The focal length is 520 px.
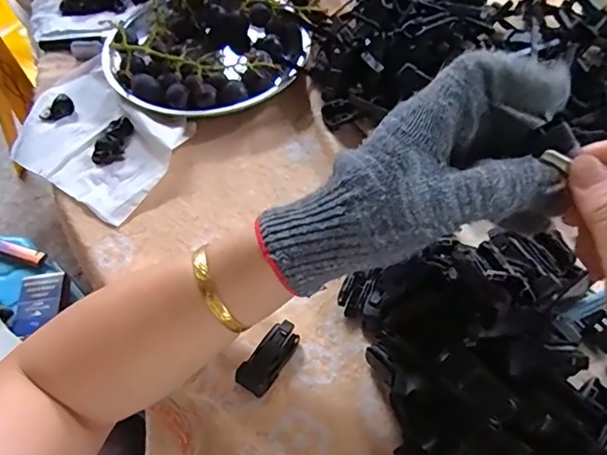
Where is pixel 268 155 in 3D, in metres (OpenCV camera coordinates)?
(-0.030, -0.060, 0.429)

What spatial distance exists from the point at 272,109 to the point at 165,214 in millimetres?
136

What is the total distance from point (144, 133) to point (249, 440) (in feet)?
0.869

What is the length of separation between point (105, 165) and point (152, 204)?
65mm

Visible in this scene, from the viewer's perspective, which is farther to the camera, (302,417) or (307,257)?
(302,417)

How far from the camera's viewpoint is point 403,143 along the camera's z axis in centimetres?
23.8

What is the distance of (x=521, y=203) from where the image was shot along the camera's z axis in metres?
0.241

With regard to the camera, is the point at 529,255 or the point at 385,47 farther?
the point at 385,47

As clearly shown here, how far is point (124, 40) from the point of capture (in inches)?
17.56

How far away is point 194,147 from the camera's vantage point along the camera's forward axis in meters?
0.437

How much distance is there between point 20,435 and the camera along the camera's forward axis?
0.269m

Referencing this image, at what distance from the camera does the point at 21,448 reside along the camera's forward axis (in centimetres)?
26.8

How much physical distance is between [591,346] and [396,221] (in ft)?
0.605

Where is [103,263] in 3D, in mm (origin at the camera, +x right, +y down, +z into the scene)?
(-148, 27, 374)

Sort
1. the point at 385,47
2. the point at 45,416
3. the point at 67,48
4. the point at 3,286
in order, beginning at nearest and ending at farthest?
the point at 45,416 → the point at 385,47 → the point at 67,48 → the point at 3,286

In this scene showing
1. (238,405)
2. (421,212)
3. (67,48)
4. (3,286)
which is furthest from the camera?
(3,286)

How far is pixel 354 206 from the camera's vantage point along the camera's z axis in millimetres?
240

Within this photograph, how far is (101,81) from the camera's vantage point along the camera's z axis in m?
0.491

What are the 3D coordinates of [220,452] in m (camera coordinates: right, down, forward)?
(-0.056, 0.151, 0.339)

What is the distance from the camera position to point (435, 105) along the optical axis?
0.240 meters

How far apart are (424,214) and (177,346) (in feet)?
0.500

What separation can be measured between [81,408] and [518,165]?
10.30 inches

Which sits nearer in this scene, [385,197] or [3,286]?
[385,197]
